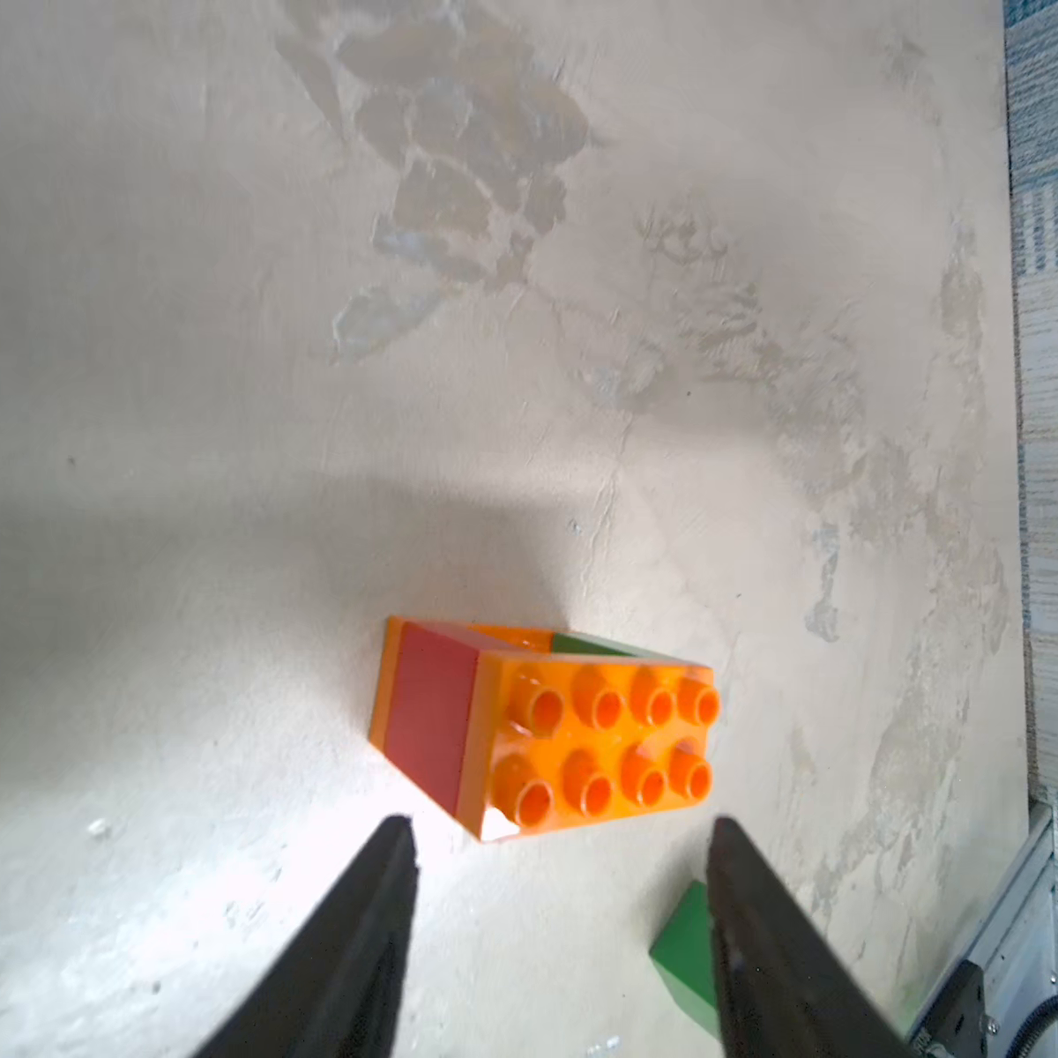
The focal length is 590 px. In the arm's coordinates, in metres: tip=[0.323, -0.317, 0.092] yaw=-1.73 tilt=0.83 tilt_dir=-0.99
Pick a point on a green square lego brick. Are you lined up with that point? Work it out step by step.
Green square lego brick: pixel (684, 942)
Where the gripper would land if lowered straight down: (495, 804)
Offset right in the image ≈ 0.106 m
Offset up in the image ≈ -0.085 m
Image right, in the arm's axes = (cos(yaw), sin(yaw)) = (cos(-1.73), sin(-1.73)) = (-0.159, -0.987)
Image up, in the arm's axes = (-sin(yaw), cos(yaw)) = (0.987, -0.159)
Move = offset right · image right + offset up · image up = 0.106 · (-0.159, -0.987) + (-0.085) · (0.987, -0.159) = (-0.101, -0.091) m
Target = tip + move = (0.323, -0.317) + (-0.101, -0.091) = (0.222, -0.408) m
Length of the move = √((-0.101)² + (-0.091)²) = 0.136 m
Lined up (within 0.02 m)? 0.136 ≥ 0.02, so no
